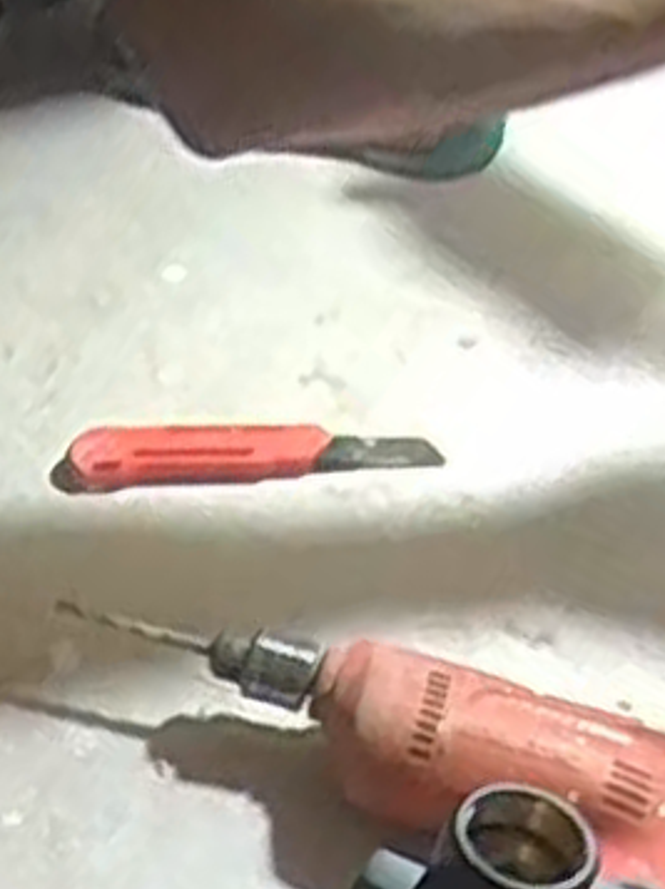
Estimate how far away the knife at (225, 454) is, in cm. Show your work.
Edge pixels: (55, 464), (440, 452)
Actual size across the line of sight ≈ 20.0 cm
Apparent size = √((440 − 55)² + (464 − 452)²) = 385 px
Focal length ≈ 1670 px
Depth = focal length × actual size ÷ apparent size = 1670 × 20.0 ÷ 385 = 86.8 cm
